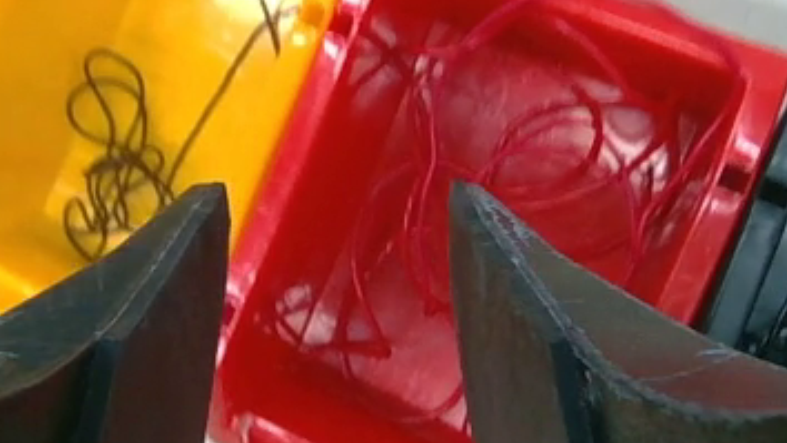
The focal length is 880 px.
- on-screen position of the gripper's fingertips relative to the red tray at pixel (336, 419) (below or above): Above.
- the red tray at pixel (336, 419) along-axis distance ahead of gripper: 2.4 cm.
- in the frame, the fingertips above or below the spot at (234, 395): Above.
